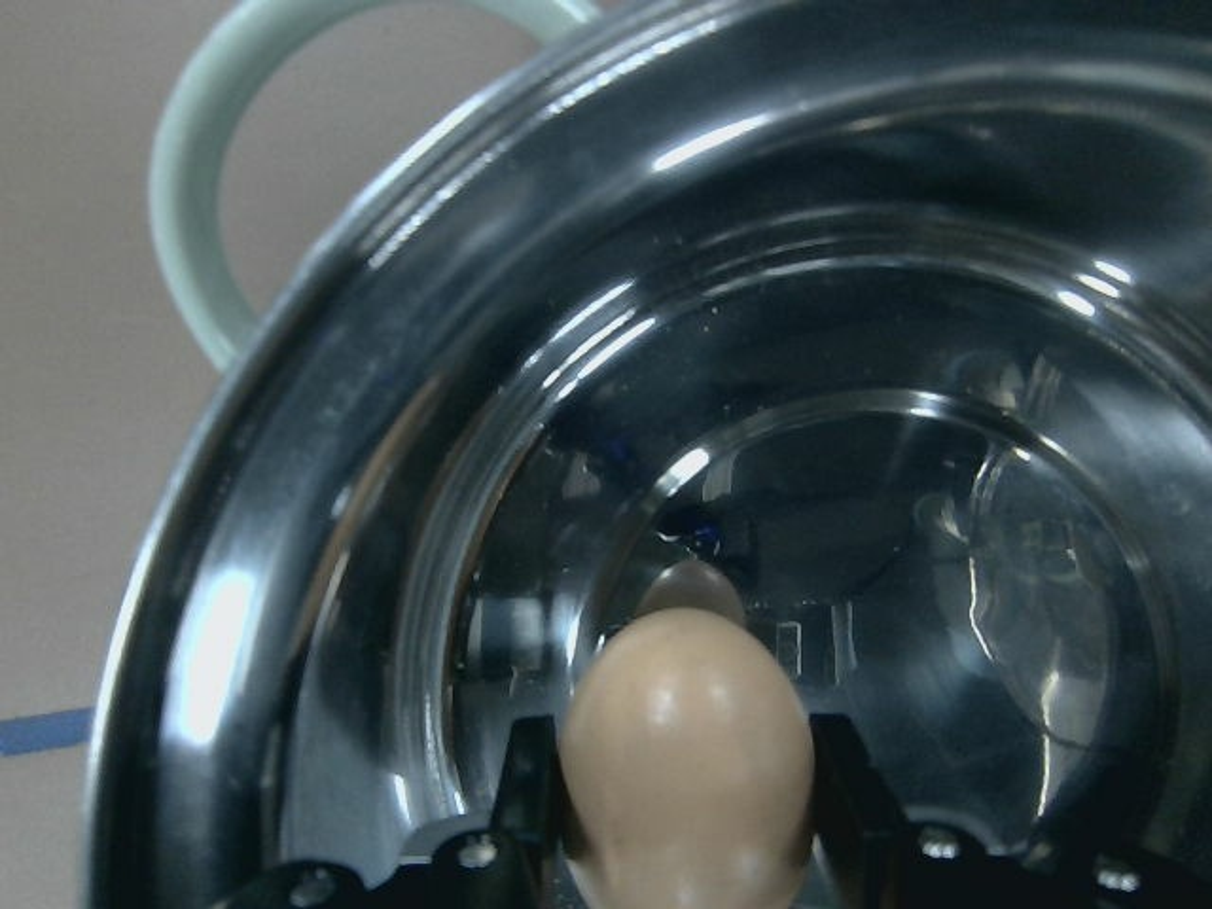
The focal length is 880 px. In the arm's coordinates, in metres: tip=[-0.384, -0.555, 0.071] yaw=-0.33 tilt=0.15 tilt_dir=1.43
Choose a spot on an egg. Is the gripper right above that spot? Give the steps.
Egg: pixel (684, 733)
Going straight down, the gripper lands at: (679, 772)
Gap right in the picture ≈ 0.000 m
Gap up in the picture ≈ 0.015 m
Picture right, in the arm's axes = (cos(yaw), sin(yaw)) = (cos(-0.33), sin(-0.33)) = (0.946, -0.324)
Picture up, in the arm's axes = (-sin(yaw), cos(yaw)) = (0.324, 0.946)
Move = gap right × picture right + gap up × picture up = 0.000 × (0.946, -0.324) + 0.015 × (0.324, 0.946) = (0.005, 0.014) m
New position = tip + move = (-0.384, -0.555) + (0.005, 0.014) = (-0.379, -0.541) m
Length of the move = √(0.005² + 0.014²) = 0.015 m
Lined up (within 0.02 m)? 0.015 < 0.02, so yes
